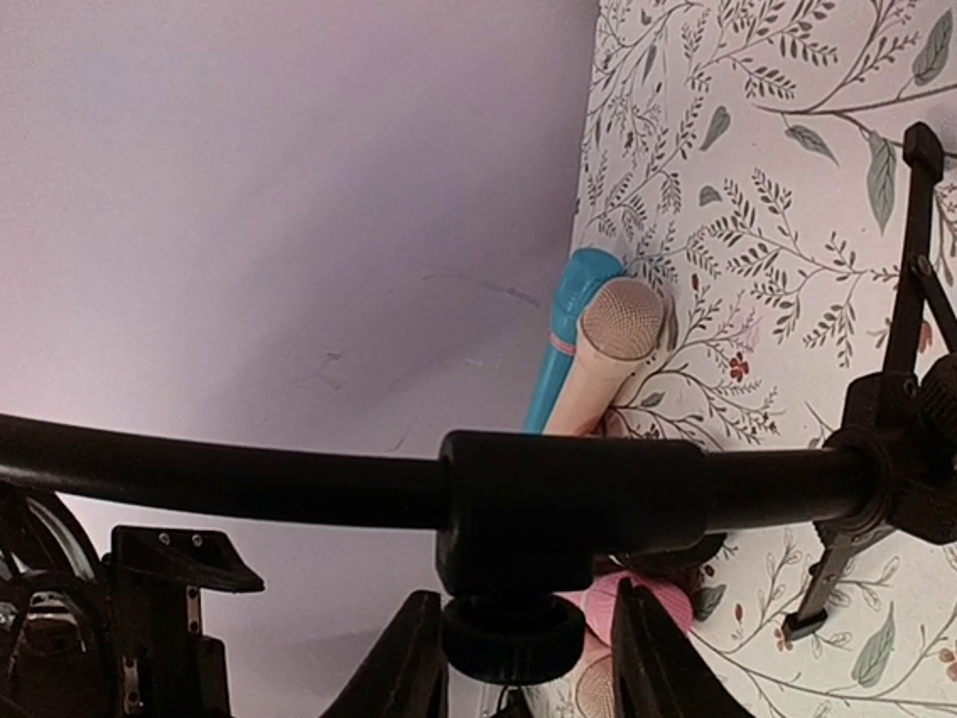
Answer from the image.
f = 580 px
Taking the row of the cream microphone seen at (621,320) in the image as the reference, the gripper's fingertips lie below it.
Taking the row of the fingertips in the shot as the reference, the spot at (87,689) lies below it.
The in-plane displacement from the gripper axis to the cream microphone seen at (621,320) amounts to 2.2in right and 1.9in down.
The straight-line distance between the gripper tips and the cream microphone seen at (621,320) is 9.3in.
